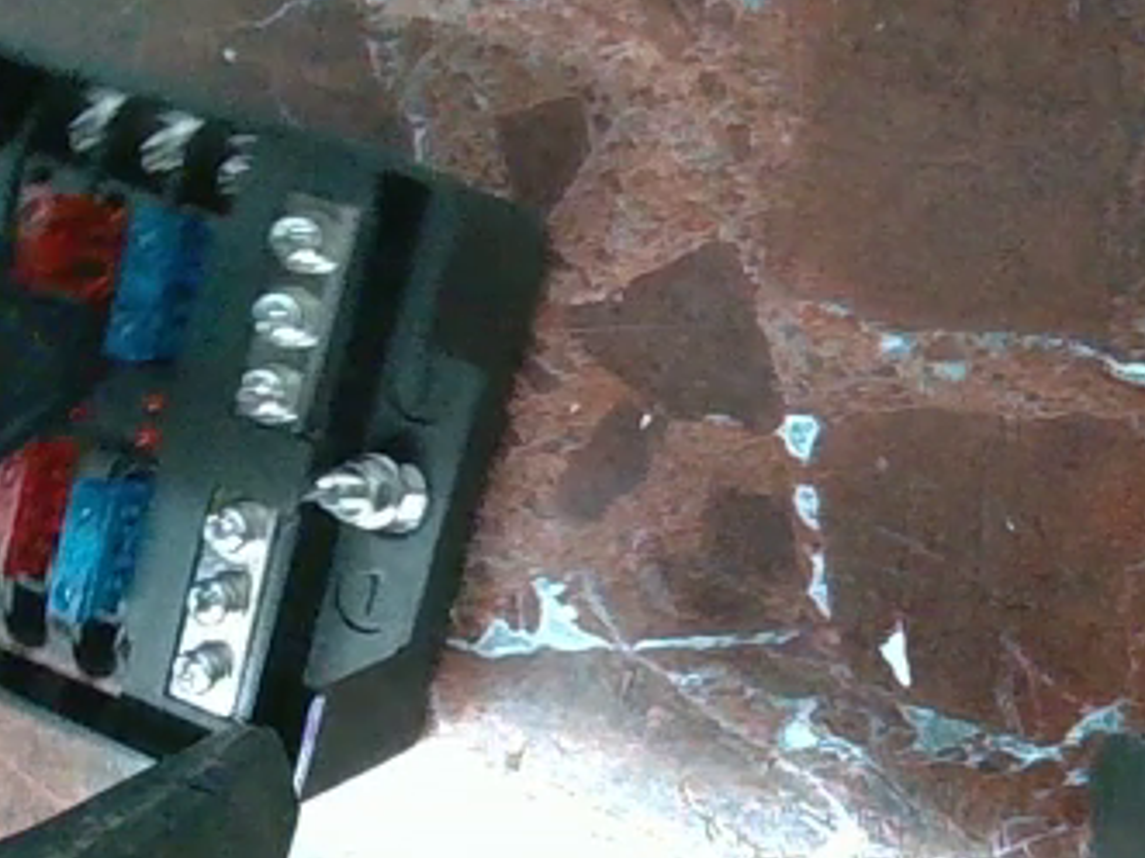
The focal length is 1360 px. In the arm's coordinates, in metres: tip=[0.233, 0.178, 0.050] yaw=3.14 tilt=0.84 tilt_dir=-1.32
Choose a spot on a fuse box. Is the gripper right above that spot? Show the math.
Fuse box: at (230, 544)
Spot straight below the gripper: (738, 701)
Offset right in the picture ≈ -0.062 m
Offset up in the picture ≈ 0.022 m
Picture right, in the arm's axes = (cos(yaw), sin(yaw)) = (cos(3.14), sin(3.14)) = (-1.000, 0.002)
Picture up, in the arm's axes = (-sin(yaw), cos(yaw)) = (-0.002, -1.000)
Move = offset right × picture right + offset up × picture up = -0.062 × (-1.000, 0.002) + 0.022 × (-0.002, -1.000) = (0.062, -0.022) m
Target = tip + move = (0.233, 0.178) + (0.062, -0.022) = (0.295, 0.156) m
Distance to move = √(0.062² + (-0.022)²) = 0.066 m
Lined up (within 0.02 m)? 0.066 ≥ 0.02, so no
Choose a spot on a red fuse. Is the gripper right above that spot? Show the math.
Red fuse: at (70, 243)
Spot straight below the gripper: (738, 701)
Offset right in the picture ≈ -0.082 m
Offset up in the picture ≈ 0.062 m
Picture right, in the arm's axes = (cos(yaw), sin(yaw)) = (cos(3.14), sin(3.14)) = (-1.000, 0.002)
Picture up, in the arm's axes = (-sin(yaw), cos(yaw)) = (-0.002, -1.000)
Move = offset right × picture right + offset up × picture up = -0.082 × (-1.000, 0.002) + 0.062 × (-0.002, -1.000) = (0.082, -0.062) m
Target = tip + move = (0.233, 0.178) + (0.082, -0.062) = (0.315, 0.116) m
Distance to move = √(0.082² + (-0.062)²) = 0.103 m
Lined up (within 0.02 m)? 0.103 ≥ 0.02, so no
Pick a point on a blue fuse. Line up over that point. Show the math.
Blue fuse: at (171, 243)
Spot straight below the gripper: (738, 701)
Offset right in the picture ≈ -0.068 m
Offset up in the picture ≈ 0.061 m
Picture right, in the arm's axes = (cos(yaw), sin(yaw)) = (cos(3.14), sin(3.14)) = (-1.000, 0.002)
Picture up, in the arm's axes = (-sin(yaw), cos(yaw)) = (-0.002, -1.000)
Move = offset right × picture right + offset up × picture up = -0.068 × (-1.000, 0.002) + 0.061 × (-0.002, -1.000) = (0.068, -0.061) m
Target = tip + move = (0.233, 0.178) + (0.068, -0.061) = (0.301, 0.117) m
Distance to move = √(0.068² + (-0.061)²) = 0.091 m
Lined up before the move (within 0.02 m)? 0.091 ≥ 0.02, so no
